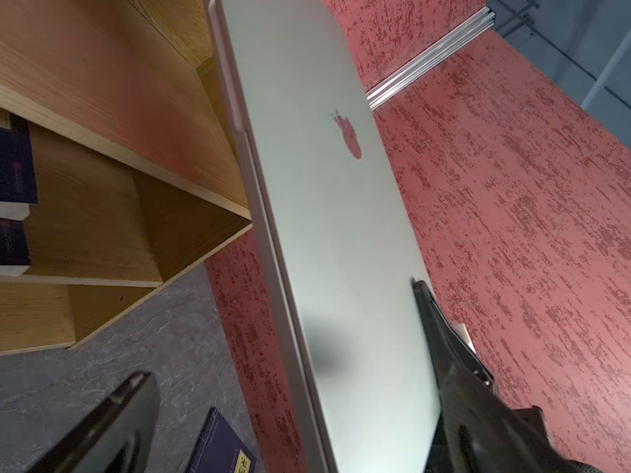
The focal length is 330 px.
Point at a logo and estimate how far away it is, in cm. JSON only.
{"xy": [342, 121], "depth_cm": 21.5}
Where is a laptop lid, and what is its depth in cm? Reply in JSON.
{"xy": [339, 251], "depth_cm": 14.0}
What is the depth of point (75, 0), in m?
0.259
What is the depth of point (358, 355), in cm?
12.5
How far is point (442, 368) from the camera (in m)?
0.189
